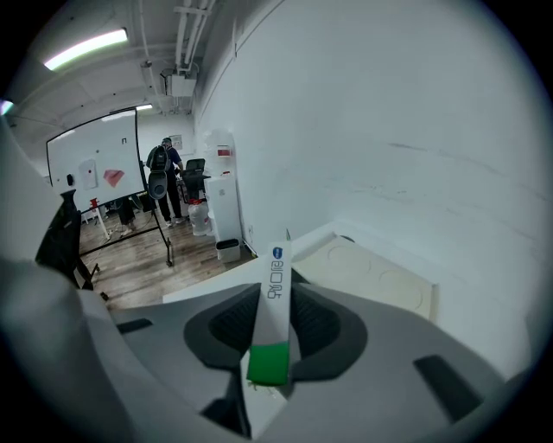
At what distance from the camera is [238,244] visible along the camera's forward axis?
128.2 cm

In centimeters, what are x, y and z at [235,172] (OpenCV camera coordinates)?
(-40.9, -45.4, 119.3)

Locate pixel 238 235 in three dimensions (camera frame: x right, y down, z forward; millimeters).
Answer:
(-444, 182, 1422)

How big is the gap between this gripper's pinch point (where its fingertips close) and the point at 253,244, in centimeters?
121.3

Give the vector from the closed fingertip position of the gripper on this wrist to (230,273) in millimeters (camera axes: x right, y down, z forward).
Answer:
(-99, 69, 165)

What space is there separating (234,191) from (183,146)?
3822mm

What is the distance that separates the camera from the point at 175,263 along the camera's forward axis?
118.4cm

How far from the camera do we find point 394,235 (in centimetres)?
33.6

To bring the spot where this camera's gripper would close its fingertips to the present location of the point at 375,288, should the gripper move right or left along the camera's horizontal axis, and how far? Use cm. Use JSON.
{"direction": "right", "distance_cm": 14.9}

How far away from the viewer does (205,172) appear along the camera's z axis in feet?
3.760

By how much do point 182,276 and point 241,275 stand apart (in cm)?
121.9

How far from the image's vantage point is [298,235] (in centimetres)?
71.9

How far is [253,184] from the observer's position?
983mm

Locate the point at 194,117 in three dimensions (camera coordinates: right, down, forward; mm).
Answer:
(-2329, -2877, 2749)

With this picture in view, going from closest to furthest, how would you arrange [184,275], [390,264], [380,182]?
[390,264] → [380,182] → [184,275]

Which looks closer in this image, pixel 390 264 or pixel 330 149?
pixel 390 264

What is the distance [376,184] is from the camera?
353 millimetres

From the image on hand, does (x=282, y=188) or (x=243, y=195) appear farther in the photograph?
(x=243, y=195)

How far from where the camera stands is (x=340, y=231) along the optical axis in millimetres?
429

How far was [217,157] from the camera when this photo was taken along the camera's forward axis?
42.19 inches

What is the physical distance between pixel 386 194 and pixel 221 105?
1.774m

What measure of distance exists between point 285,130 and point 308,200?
381 millimetres

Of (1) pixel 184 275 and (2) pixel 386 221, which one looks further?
(1) pixel 184 275

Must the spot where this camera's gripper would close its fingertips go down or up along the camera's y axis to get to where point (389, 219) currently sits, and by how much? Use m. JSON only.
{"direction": "up", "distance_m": 0.054}

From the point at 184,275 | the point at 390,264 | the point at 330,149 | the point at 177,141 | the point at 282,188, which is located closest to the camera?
the point at 390,264

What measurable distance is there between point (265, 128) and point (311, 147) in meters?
0.382

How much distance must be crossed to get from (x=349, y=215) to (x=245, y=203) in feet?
3.044
